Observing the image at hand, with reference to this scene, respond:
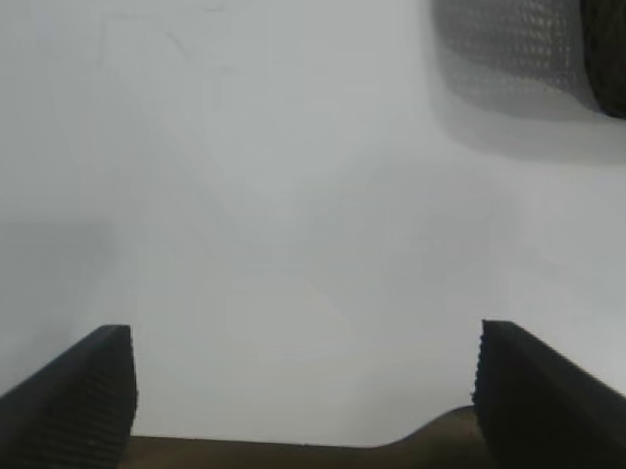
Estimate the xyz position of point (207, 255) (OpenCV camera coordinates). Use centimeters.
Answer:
(-5.9, 1.2, 33.1)

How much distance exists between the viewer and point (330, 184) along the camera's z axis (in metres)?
0.347

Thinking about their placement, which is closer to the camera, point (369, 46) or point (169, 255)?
point (169, 255)

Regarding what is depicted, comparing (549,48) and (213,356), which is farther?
(549,48)

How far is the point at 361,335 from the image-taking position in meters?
0.323

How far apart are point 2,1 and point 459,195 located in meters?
0.307

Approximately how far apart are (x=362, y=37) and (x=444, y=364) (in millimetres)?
208

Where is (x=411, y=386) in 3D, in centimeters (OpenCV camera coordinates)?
(5.2, 8.1, 31.7)

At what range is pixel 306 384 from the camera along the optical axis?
31.4cm

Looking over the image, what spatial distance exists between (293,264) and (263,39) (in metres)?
0.148

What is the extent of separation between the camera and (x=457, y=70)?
374mm

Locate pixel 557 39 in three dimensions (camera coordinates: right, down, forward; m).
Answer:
(0.159, -0.127, 0.385)

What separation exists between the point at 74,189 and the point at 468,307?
232 mm

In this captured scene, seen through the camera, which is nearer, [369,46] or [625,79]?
[625,79]

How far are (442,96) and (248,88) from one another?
12.0 centimetres

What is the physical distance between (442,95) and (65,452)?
0.325 meters

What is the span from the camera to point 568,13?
1.285ft

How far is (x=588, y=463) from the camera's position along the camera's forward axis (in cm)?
8.4

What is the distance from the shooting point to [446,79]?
0.372 meters

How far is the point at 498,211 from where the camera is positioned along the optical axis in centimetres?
34.8

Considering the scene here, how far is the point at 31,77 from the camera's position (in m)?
0.356
